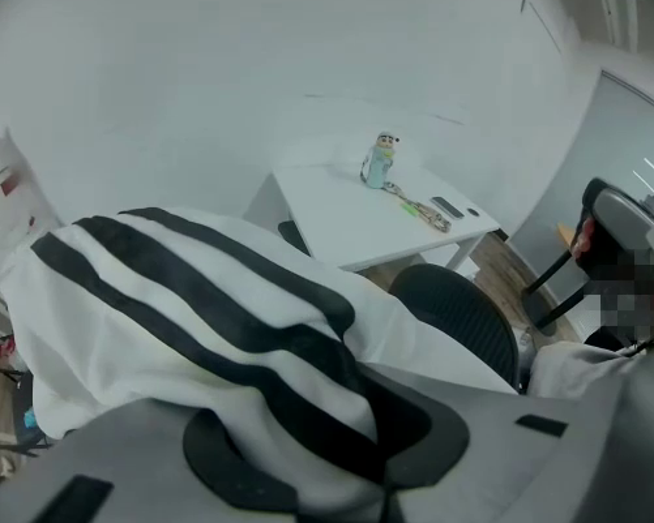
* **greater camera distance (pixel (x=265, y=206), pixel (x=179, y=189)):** Pixel (x=265, y=206).
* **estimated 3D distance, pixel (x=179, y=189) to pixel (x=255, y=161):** 0.345 m.
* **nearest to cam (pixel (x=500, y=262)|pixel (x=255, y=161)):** Pixel (x=255, y=161).
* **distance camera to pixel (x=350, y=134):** 0.821 m.
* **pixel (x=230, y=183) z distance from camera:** 0.774 m.
